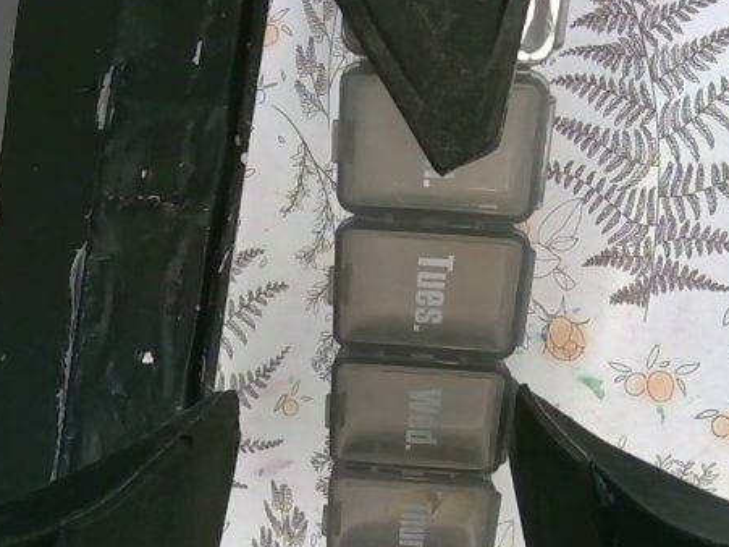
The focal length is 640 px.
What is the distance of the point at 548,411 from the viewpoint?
0.418ft

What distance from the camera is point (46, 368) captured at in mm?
315

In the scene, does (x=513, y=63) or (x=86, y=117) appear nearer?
(x=513, y=63)

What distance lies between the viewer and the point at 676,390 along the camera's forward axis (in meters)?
0.259

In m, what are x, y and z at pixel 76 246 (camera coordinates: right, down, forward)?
(-0.142, -0.013, 0.317)

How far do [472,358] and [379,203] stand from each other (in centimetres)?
3.7

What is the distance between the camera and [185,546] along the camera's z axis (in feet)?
0.345

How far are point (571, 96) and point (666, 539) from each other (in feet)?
0.803

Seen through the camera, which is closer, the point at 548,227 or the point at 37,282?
the point at 548,227

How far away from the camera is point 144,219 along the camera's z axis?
0.314 m

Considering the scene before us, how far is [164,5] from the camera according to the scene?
322 mm

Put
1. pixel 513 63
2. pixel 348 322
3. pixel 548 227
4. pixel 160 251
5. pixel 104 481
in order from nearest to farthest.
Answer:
pixel 104 481 → pixel 513 63 → pixel 348 322 → pixel 548 227 → pixel 160 251

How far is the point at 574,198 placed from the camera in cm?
27.4

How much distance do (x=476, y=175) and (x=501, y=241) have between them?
0.54 inches

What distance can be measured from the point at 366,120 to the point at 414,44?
18 millimetres

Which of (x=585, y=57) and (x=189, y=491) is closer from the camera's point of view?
(x=189, y=491)

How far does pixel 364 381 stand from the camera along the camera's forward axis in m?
0.132

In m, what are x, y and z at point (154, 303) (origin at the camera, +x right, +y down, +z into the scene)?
(-0.102, 0.015, 0.310)

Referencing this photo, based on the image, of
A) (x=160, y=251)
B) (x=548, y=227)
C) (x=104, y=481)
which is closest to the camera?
(x=104, y=481)

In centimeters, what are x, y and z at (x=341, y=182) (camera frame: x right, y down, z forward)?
(-0.4, -1.8, 12.6)

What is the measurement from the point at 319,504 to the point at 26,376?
0.161 meters

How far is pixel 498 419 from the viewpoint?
13.2 cm

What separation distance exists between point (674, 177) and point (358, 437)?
0.662 ft
